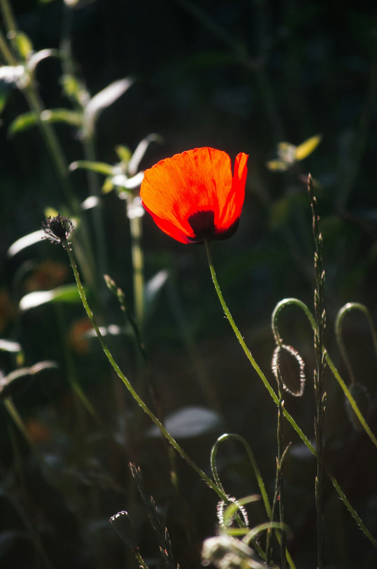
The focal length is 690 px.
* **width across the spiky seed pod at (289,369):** 1.7 cm
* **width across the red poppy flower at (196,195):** 4.7 cm
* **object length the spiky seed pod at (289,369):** 2.9 cm
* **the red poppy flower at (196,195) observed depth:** 31.8 cm
